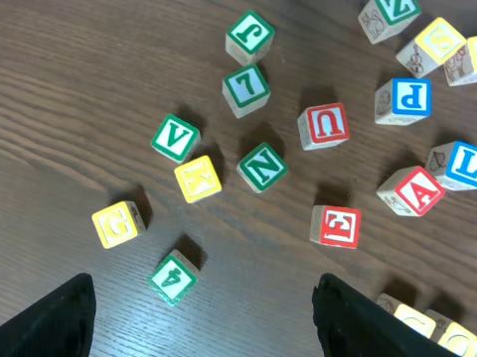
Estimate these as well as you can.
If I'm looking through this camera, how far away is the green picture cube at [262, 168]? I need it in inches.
In camera coordinates, the green picture cube at [262, 168] has a depth of 10.0 inches.
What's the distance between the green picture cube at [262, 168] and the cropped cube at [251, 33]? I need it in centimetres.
Between the green picture cube at [262, 168] and the cropped cube at [251, 33], the distance is 11.3 centimetres.
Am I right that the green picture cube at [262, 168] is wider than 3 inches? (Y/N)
N.
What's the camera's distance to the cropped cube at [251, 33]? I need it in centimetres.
From the lens, the cropped cube at [251, 33] is about 26.5 centimetres away.
